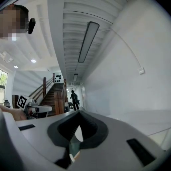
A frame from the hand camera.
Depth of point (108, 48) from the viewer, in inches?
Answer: About 43.7 inches.
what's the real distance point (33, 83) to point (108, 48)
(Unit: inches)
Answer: About 129.2 inches.
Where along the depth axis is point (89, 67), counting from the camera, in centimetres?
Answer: About 234.9 centimetres.
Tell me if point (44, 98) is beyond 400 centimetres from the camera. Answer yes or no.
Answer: No.
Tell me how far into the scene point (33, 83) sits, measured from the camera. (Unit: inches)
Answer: About 67.9 inches.
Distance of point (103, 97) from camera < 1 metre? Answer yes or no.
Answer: No.
